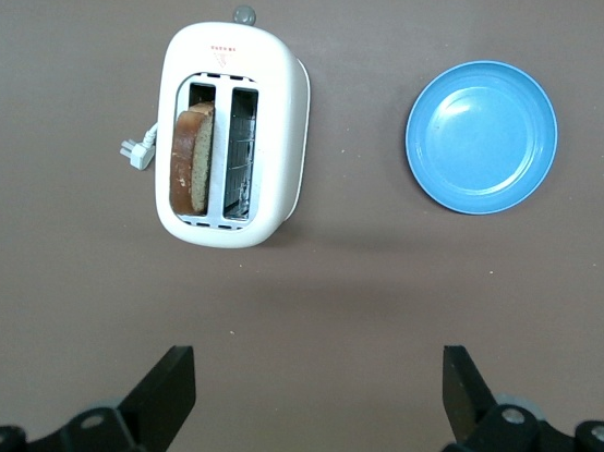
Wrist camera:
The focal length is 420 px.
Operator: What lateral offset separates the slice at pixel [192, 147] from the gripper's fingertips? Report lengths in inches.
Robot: 4.9 to the left
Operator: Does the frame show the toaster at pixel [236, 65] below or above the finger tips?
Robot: above
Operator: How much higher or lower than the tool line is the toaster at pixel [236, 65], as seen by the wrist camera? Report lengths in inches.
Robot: 6.4 up
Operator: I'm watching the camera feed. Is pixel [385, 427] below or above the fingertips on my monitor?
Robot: below
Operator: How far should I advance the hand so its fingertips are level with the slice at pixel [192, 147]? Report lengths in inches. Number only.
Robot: 8.2
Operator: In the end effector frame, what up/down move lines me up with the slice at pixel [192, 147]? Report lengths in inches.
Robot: 3.4 up
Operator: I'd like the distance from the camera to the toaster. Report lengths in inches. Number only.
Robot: 15.5
